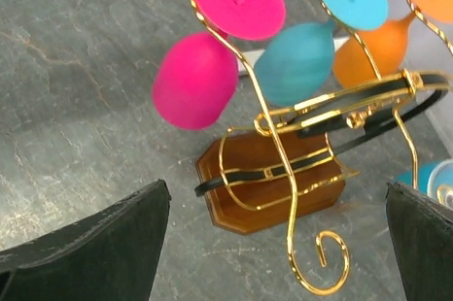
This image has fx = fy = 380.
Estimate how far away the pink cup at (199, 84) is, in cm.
36.5
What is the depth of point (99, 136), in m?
0.49
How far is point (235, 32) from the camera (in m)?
0.28
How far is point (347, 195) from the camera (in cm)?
59.6
